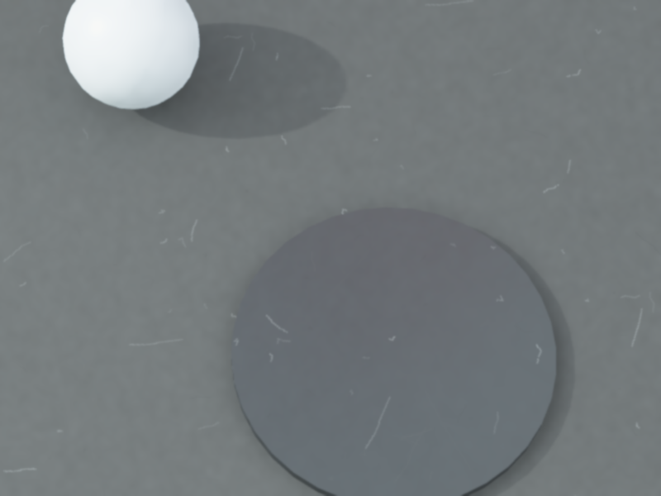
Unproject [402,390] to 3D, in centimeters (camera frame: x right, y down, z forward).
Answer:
(2.2, 4.3, 56.3)

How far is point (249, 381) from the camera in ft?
1.848

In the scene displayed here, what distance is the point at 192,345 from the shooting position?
57.2 centimetres

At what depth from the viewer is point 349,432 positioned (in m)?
0.557

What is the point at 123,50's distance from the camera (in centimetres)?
57.4

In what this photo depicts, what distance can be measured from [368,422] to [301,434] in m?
0.020

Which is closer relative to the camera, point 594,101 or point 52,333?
point 52,333

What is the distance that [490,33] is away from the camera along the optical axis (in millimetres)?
626

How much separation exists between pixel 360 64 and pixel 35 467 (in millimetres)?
172

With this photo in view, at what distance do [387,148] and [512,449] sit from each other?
0.361 feet

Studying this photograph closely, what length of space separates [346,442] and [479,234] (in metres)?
0.082

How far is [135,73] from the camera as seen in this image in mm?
578

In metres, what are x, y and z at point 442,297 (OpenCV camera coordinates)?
(0.034, 0.015, 0.578)

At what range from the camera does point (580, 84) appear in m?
0.618

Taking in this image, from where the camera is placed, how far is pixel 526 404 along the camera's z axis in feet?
1.846
